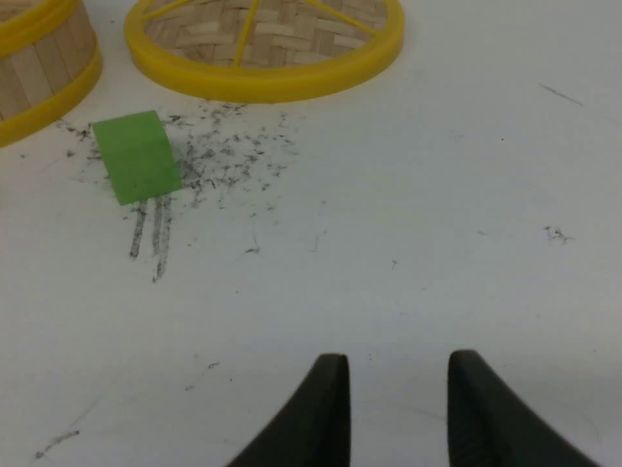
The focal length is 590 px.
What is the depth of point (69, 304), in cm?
27.3
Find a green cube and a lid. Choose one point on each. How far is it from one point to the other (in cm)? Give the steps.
Green cube: pixel (135, 156), depth ≈ 31.1 cm
Lid: pixel (264, 39), depth ≈ 41.8 cm
Difference across the image ≈ 11.0 cm
Depth difference = 41.8 − 31.1 = 10.7 cm
Straight-line distance = √(difference across the image² + depth difference²) = √(11.0² + 10.7²) = 15.3 cm
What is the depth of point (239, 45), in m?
0.413
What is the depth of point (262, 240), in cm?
30.7
